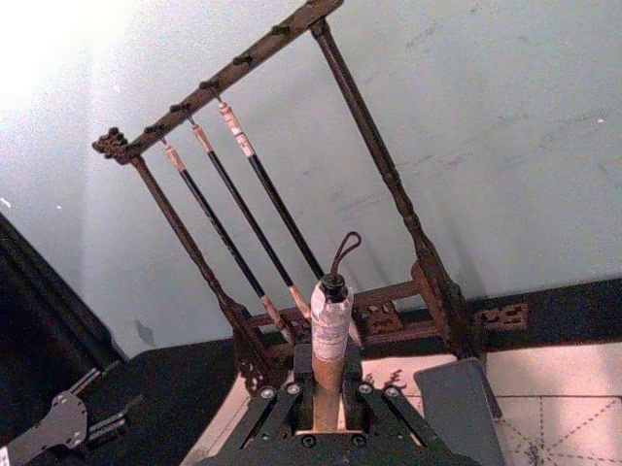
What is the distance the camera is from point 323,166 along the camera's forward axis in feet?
1.503

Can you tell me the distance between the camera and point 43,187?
0.752m

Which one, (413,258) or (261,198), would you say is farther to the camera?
(261,198)

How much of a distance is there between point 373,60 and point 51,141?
590 mm

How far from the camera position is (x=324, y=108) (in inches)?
16.55

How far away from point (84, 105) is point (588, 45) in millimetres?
637

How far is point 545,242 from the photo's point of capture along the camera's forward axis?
38.8 centimetres

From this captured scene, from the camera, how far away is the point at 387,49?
362 mm

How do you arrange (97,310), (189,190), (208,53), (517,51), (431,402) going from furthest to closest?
(97,310) > (189,190) > (208,53) > (517,51) > (431,402)

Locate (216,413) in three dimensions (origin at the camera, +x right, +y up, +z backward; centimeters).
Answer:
(-12.7, -24.7, -52.1)

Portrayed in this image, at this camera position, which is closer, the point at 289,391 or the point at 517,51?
the point at 289,391

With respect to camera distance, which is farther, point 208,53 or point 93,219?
point 93,219

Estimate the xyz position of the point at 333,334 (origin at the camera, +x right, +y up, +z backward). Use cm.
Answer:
(0.9, -3.5, -13.2)

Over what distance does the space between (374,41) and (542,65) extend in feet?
0.484

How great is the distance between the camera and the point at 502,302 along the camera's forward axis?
424 mm

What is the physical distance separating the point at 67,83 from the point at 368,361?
0.592 metres

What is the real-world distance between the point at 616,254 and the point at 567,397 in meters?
0.164

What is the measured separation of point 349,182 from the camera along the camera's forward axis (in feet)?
1.485

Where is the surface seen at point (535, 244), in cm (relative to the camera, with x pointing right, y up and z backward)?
(23.5, -1.1, -39.3)

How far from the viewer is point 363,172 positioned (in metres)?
0.438

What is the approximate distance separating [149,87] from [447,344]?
0.481 meters

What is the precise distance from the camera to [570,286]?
391 mm

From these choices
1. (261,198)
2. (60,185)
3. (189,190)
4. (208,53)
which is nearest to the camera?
(208,53)
